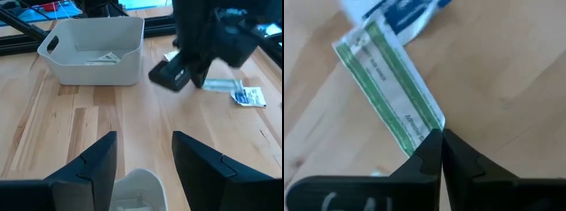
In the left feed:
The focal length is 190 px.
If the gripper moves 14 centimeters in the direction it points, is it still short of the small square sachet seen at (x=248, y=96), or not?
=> Yes.
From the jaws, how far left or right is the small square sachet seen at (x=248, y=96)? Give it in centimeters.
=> It's 20.1 centimeters right.
